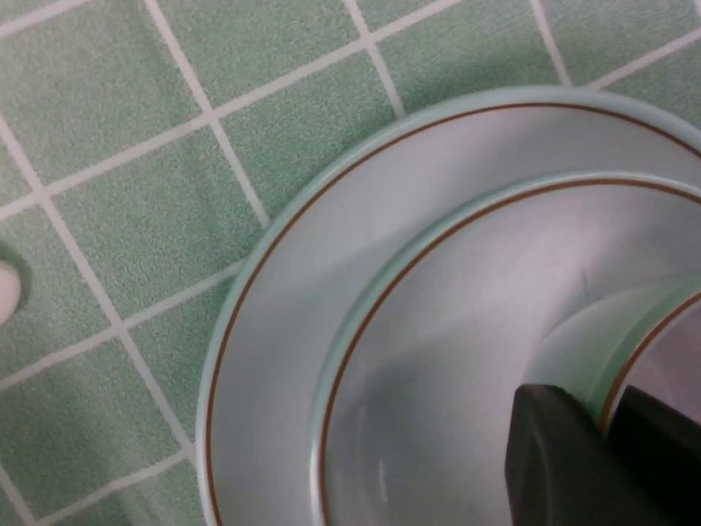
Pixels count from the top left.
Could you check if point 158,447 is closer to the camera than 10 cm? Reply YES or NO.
NO
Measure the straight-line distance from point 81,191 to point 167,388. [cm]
5.5 cm
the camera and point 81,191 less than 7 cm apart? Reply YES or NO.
NO
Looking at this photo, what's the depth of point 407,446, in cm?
17.4 cm
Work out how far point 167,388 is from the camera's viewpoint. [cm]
17.2 cm
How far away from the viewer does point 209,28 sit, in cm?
16.4 cm
